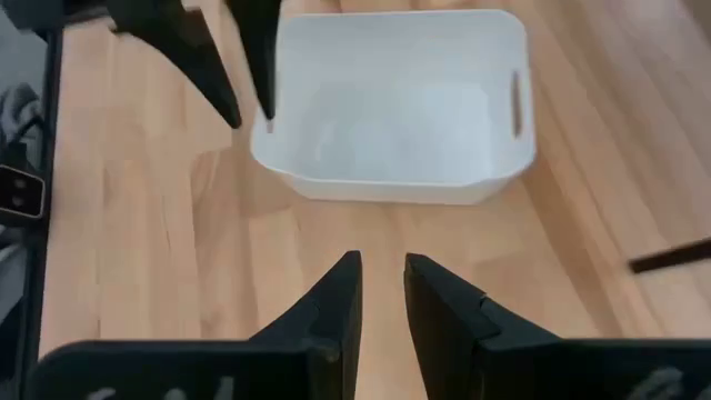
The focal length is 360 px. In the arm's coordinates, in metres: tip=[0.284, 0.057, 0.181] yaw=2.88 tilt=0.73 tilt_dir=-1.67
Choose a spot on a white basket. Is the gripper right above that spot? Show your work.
White basket: at (403, 122)
Where the gripper would land: (401, 309)
Error right in the picture ≈ 0.009 m
Error up in the picture ≈ 0.169 m
Picture right, in the arm's axes = (cos(yaw), sin(yaw)) = (cos(2.88), sin(2.88)) = (-0.966, 0.259)
Picture up, in the arm's axes = (-sin(yaw), cos(yaw)) = (-0.259, -0.966)
Move = error right × picture right + error up × picture up = 0.009 × (-0.966, 0.259) + 0.169 × (-0.259, -0.966) = (-0.052, -0.161) m
Goal = tip + move = (0.284, 0.057) + (-0.052, -0.161) = (0.232, -0.104) m
Length of the move = √((-0.052)² + (-0.161)²) = 0.169 m
Lined up (within 0.02 m)? 0.169 ≥ 0.02, so no
